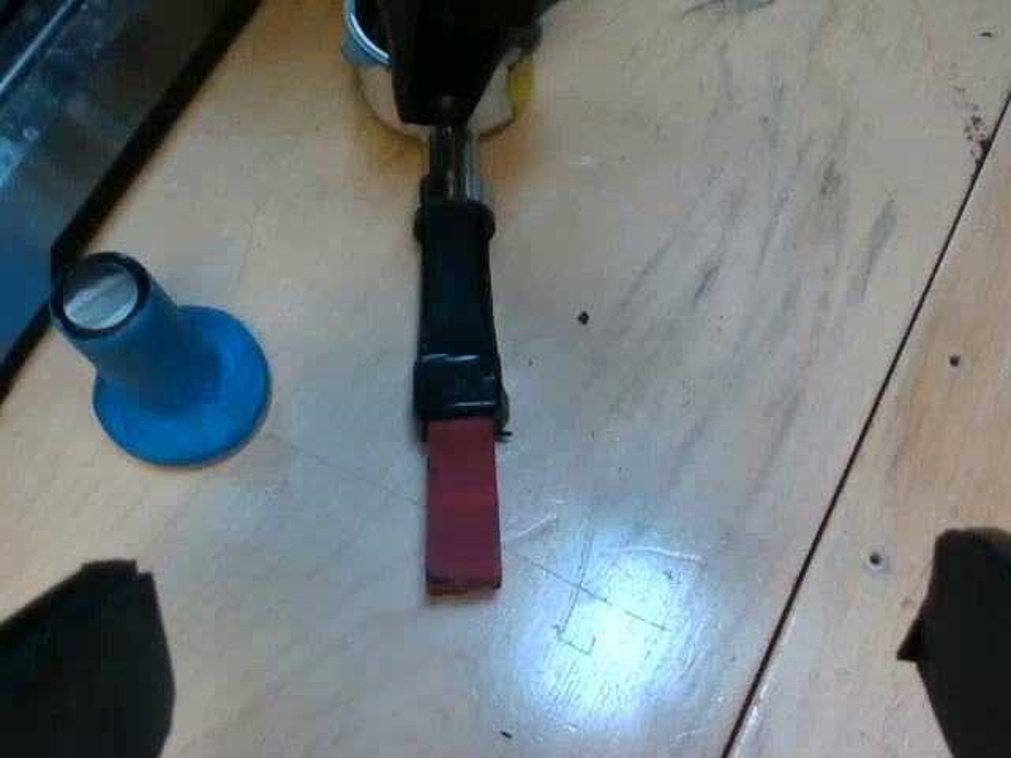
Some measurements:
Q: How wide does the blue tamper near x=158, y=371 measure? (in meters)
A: 0.046 m
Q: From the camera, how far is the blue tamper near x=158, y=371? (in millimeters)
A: 255 mm
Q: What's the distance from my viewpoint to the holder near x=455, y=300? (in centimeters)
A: 28.4 cm
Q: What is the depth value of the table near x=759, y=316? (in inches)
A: 12.2 in
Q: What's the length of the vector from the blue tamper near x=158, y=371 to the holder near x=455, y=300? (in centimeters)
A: 8.5 cm
